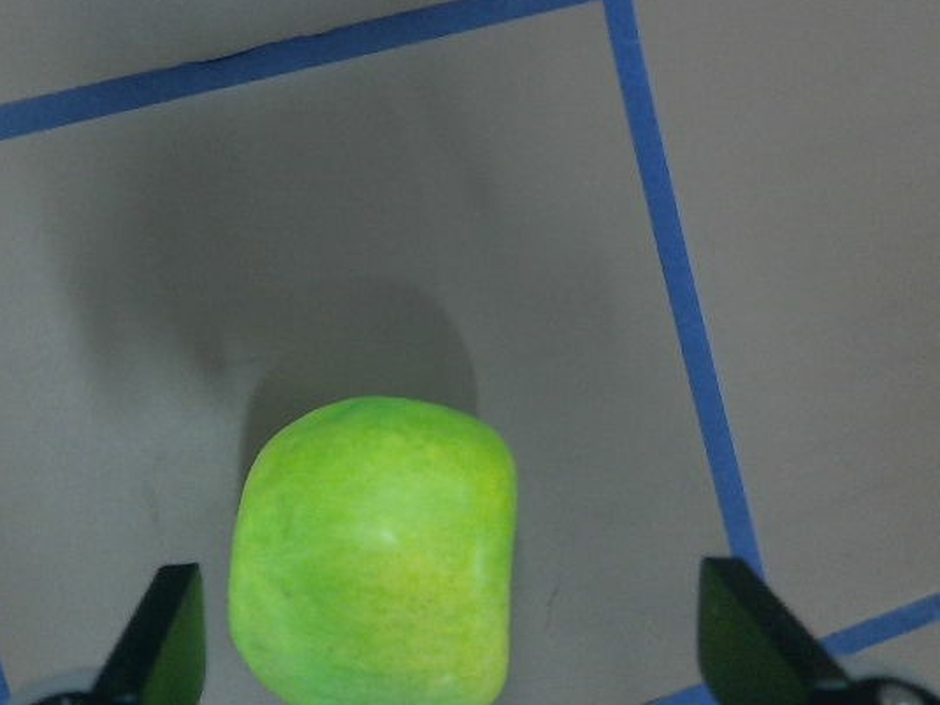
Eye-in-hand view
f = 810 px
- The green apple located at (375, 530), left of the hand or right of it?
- Pretty sure it's left.
